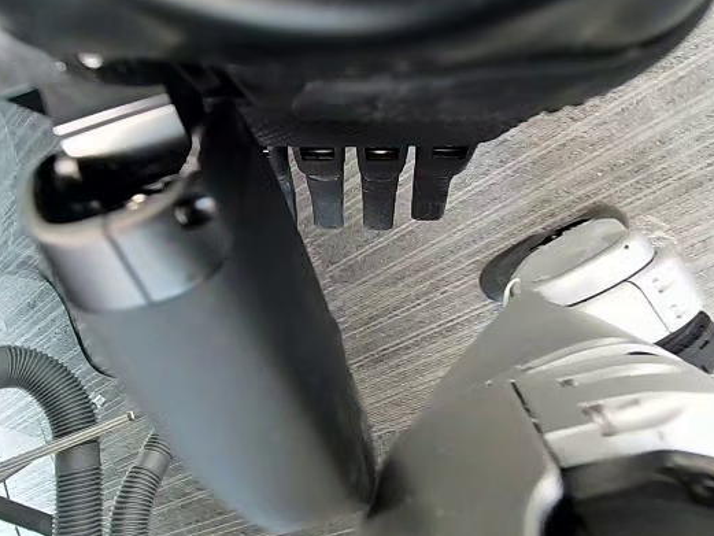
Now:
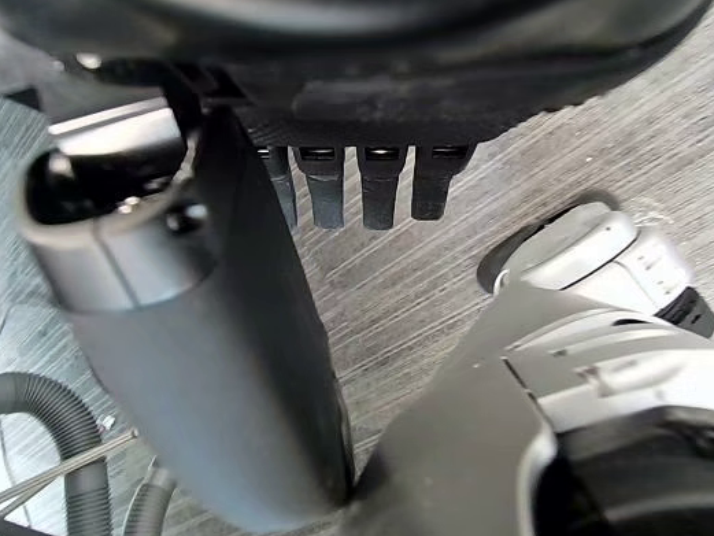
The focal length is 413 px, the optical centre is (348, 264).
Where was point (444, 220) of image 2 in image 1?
[450, 222]
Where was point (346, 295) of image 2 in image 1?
[346, 290]
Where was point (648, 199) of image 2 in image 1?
[655, 218]
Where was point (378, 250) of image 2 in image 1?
[381, 248]
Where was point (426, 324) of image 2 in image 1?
[425, 325]
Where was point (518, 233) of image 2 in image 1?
[524, 242]
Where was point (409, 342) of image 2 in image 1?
[406, 341]
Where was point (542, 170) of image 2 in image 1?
[551, 181]
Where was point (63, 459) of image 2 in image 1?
[56, 437]
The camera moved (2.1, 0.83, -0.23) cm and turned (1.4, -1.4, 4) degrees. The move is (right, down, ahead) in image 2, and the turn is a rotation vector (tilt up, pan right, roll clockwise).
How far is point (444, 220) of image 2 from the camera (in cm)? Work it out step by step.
Same point in image 1: (450, 222)
Lens distortion: small
With the camera's turn undone = (450, 222) rotated by (-1.4, 1.4, -4) degrees = (458, 225)
Parallax in x = 458 - 444 = 14 px
Pixels from centre = 458 - 348 = 110 px
Depth = (focal length · move right - pixels from centre · move ahead) / parallax = (413 · 2.1 - 110 · (-0.23)) / 14 = (867.3 - (-25.3)) / 14 = 892.6 / 14 = 63.8 cm
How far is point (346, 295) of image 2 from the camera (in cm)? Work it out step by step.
Same point in image 1: (346, 290)
Lens distortion: small
With the camera's turn undone = (346, 290) rotated by (-1.4, 1.4, -4) degrees = (358, 300)
Parallax in x = 358 - 346 = 12 px
Pixels from centre = 358 - 348 = 10 px
Depth = (focal length · move right - pixels from centre · move ahead) / parallax = (413 · 2.1 - 10 · (-0.23)) / 12 = (867.3 - (-2.3)) / 12 = 869.6 / 12 = 72.5 cm
